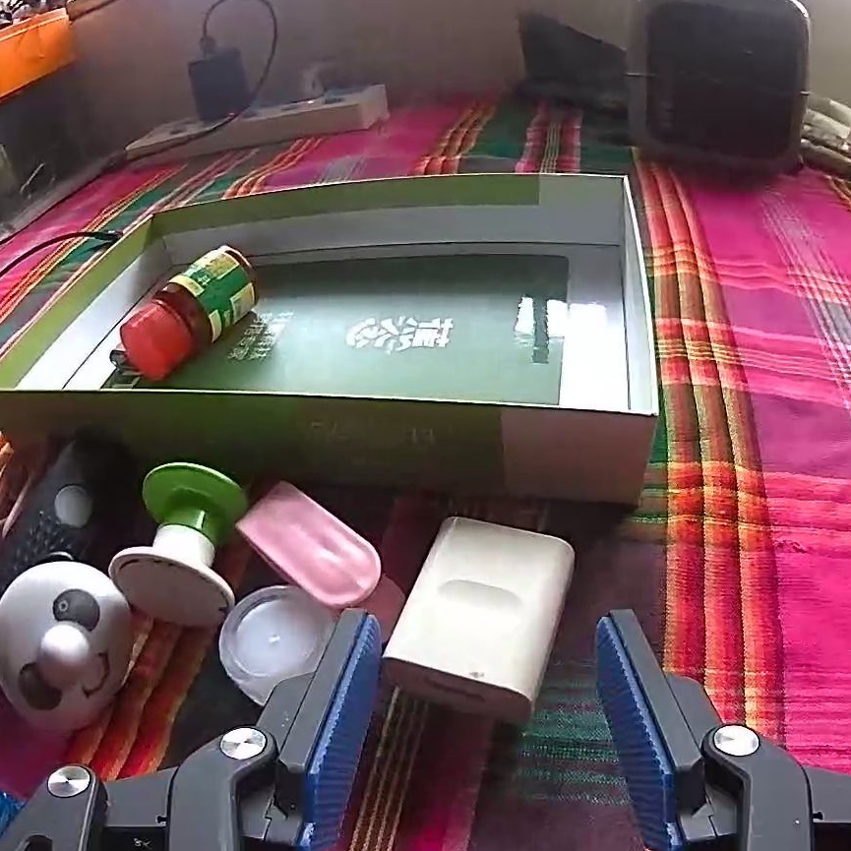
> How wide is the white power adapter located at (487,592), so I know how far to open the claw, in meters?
around 0.032 meters
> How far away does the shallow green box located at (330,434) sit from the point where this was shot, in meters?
around 0.158 meters
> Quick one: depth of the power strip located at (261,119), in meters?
around 0.435 meters
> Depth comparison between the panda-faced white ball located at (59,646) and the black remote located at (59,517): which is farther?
the black remote
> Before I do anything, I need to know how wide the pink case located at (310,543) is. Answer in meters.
around 0.019 meters
